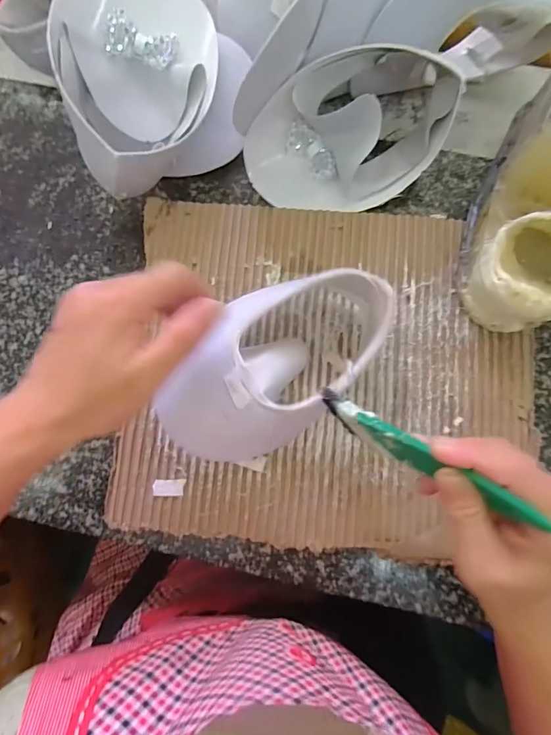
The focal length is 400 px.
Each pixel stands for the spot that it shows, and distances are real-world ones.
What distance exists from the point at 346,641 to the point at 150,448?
351 mm

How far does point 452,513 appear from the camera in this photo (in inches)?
7.73

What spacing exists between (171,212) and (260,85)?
120 mm

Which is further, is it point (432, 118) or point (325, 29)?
point (432, 118)

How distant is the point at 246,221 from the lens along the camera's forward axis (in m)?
0.348

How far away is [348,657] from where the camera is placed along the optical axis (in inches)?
9.28

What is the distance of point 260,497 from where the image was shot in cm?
31.3

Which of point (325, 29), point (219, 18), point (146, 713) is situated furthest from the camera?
point (219, 18)

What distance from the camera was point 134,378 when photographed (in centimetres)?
18.7

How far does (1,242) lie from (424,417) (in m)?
0.398

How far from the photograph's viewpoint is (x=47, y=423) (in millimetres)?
192

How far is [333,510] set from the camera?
12.15 inches

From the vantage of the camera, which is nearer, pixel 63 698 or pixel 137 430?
pixel 63 698

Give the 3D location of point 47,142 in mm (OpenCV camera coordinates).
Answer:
(-214, -211, 376)

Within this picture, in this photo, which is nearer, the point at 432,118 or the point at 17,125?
the point at 432,118

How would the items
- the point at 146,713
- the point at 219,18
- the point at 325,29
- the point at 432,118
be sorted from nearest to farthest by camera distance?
the point at 146,713 < the point at 325,29 < the point at 432,118 < the point at 219,18

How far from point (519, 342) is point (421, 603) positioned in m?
0.217

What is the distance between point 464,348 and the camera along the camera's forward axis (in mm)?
325

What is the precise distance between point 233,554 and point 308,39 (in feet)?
1.266

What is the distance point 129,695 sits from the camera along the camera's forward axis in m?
0.193

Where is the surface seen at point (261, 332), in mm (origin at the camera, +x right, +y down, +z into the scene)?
(-12, -29, 333)

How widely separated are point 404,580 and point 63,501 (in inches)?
10.84

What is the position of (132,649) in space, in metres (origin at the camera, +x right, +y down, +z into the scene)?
(-0.081, 0.159, 0.226)
